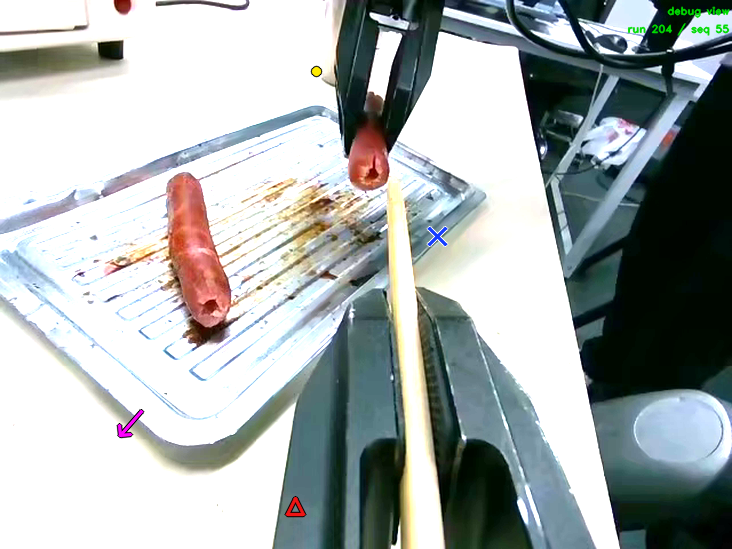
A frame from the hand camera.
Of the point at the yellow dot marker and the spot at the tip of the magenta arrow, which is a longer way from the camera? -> the point at the yellow dot marker
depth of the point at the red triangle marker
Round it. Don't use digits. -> five centimetres
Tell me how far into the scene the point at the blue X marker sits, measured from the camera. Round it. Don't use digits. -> twenty-four centimetres
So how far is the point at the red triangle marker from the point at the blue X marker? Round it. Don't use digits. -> nineteen centimetres
